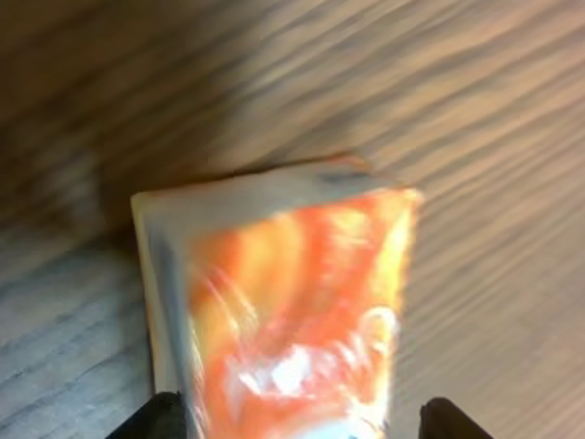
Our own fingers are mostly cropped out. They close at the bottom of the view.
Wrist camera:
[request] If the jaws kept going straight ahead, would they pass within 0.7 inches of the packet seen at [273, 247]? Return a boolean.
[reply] False
